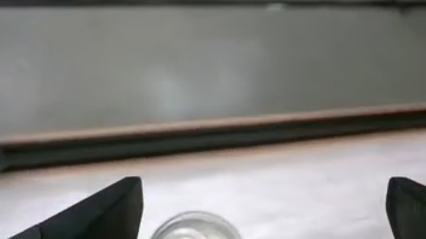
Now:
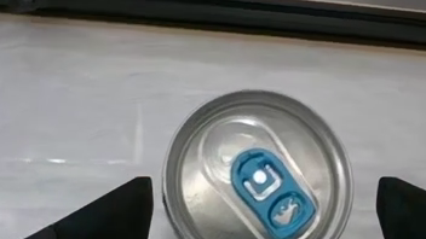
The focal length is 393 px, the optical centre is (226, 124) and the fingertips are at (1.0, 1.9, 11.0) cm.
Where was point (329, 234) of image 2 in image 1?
out of view
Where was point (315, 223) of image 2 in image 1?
out of view
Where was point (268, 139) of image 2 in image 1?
out of view
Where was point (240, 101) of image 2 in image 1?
[179, 221]
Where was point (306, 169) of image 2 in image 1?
out of view
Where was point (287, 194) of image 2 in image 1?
out of view
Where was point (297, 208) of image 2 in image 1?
out of view
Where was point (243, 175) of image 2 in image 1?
out of view
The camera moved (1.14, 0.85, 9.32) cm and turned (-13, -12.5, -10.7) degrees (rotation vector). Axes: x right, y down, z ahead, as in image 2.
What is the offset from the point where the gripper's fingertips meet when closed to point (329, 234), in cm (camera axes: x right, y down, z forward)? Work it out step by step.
Same point in image 1: out of view, so can't triangulate
Depth by eye ≈ 10.2 cm
Right of the camera = (x - centre x) × depth / focal length = (329 - 226) × 10.2 / 393 = 2.7 cm
Down from the camera = (y - centre y) × depth / focal length = (234 - 124) × 10.2 / 393 = 2.9 cm
From the fingertips = (right, down, depth) - fingertips = (2.7, 2.9, 10.2) - (1.0, 1.9, 11.0) = (1.7, 1.0, -0.8) cm
Between the fingers? yes
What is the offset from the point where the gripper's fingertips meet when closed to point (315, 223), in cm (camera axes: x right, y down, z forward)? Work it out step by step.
Same point in image 1: out of view, so can't triangulate
Depth by eye ≈ 10.3 cm
Right of the camera = (x - centre x) × depth / focal length = (315 - 226) × 10.3 / 393 = 2.3 cm
Down from the camera = (y - centre y) × depth / focal length = (223 - 124) × 10.3 / 393 = 2.6 cm
From the fingertips = (right, down, depth) - fingertips = (2.3, 2.6, 10.3) - (1.0, 1.9, 11.0) = (1.3, 0.7, -0.7) cm
Between the fingers? yes
